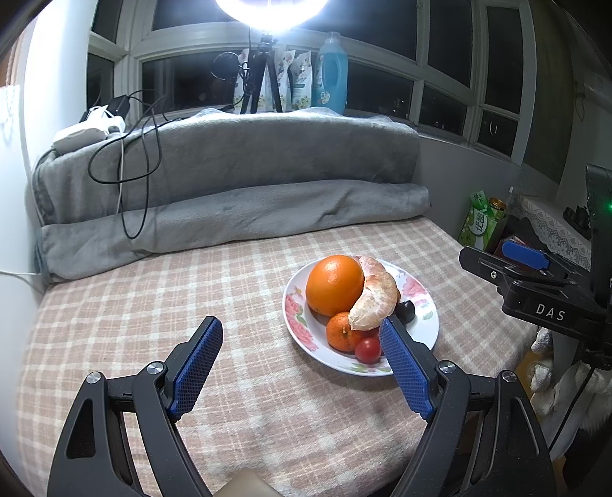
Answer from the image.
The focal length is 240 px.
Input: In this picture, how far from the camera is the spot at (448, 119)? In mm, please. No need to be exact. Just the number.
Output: 1364
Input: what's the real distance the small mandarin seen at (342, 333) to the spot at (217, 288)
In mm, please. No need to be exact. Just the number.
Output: 176
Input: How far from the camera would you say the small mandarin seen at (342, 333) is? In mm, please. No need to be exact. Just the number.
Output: 213
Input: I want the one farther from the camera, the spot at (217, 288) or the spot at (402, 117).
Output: spot at (402, 117)
